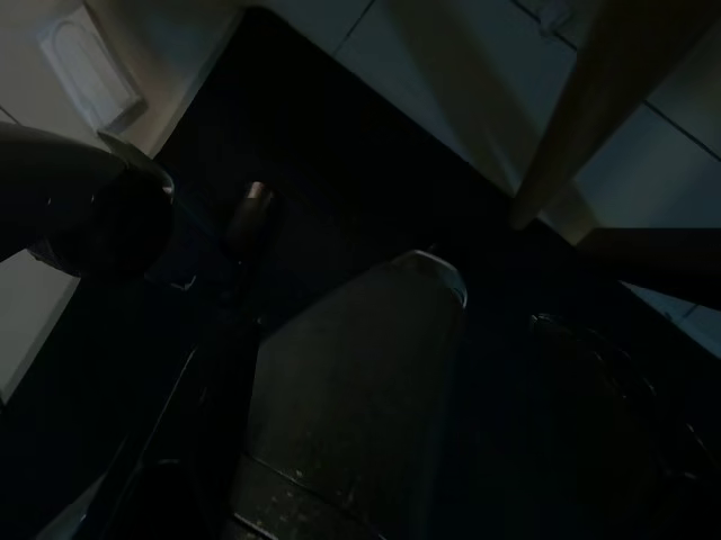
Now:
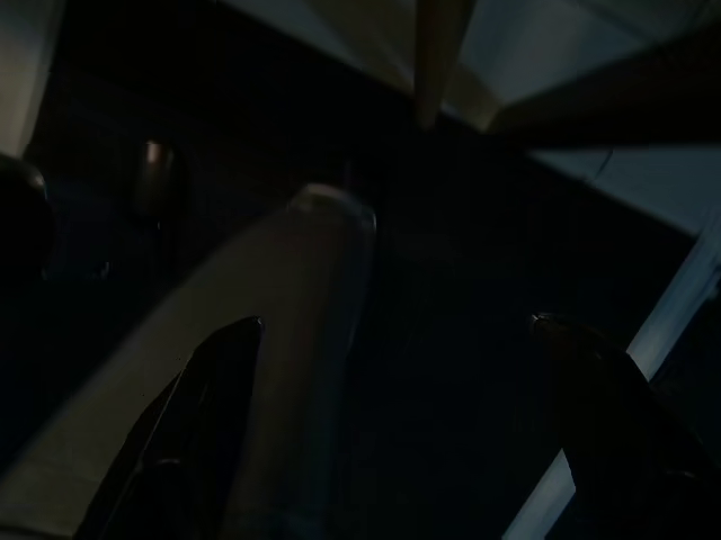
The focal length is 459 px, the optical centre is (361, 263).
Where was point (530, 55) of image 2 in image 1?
[637, 187]
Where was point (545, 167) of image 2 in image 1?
[629, 296]
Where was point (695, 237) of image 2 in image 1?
out of view
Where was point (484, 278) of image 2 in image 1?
[541, 391]
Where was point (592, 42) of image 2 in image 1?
[704, 188]
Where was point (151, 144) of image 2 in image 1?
[255, 184]
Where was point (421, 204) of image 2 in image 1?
[495, 300]
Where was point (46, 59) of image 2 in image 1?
[193, 90]
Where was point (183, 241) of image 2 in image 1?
[259, 276]
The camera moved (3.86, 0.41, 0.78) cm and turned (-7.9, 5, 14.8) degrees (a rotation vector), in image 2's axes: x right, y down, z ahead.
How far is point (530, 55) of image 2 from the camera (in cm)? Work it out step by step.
Match in image 1: (637, 187)
Lens distortion: small
With the camera's turn undone = (637, 187) rotated by (7.9, -5, -14.8) degrees = (560, 62)
Parallax in x = 560 - 530 = 30 px
Pixels from centre = 560 - 361 = 199 px
Depth = (focal length × move right - pixels from centre × move ahead) / parallax = (459 × 3.86 - 199 × 0.78) / 30 = (1771.74 - 155.22) / 30 = 1616.52 / 30 = 53.9 cm
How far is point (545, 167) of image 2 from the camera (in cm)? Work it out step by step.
Match in image 1: (629, 296)
Lens distortion: small
With the camera's turn undone = (629, 296) rotated by (7.9, -5, -14.8) degrees = (572, 171)
Parallax in x = 572 - 545 = 27 px
Pixels from centre = 572 - 361 = 211 px
Depth = (focal length × move right - pixels from centre × move ahead) / parallax = (459 × 3.86 - 211 × 0.78) / 27 = (1771.74 - 164.58) / 27 = 1607.16 / 27 = 59.5 cm
